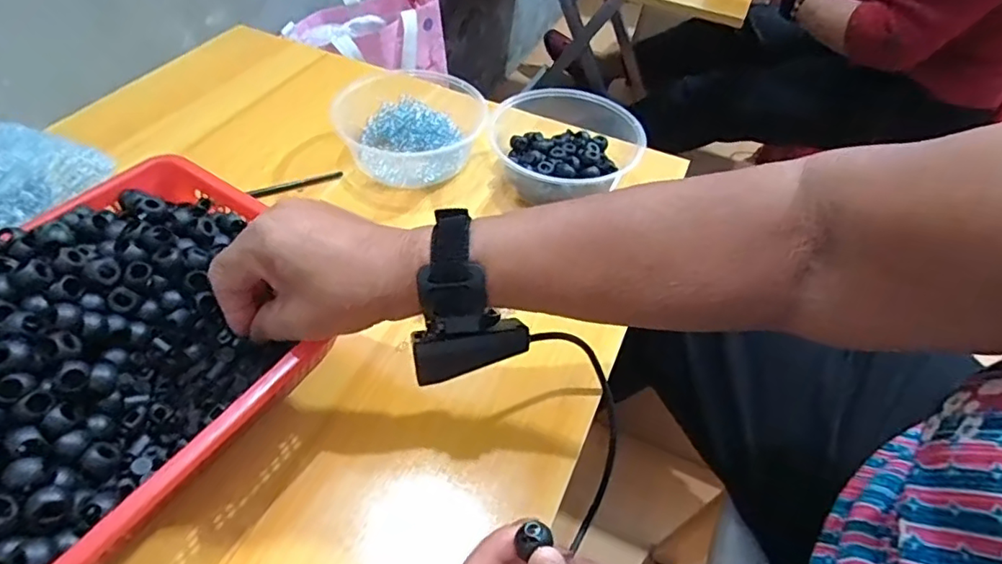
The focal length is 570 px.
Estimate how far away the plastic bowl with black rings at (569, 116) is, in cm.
55.5
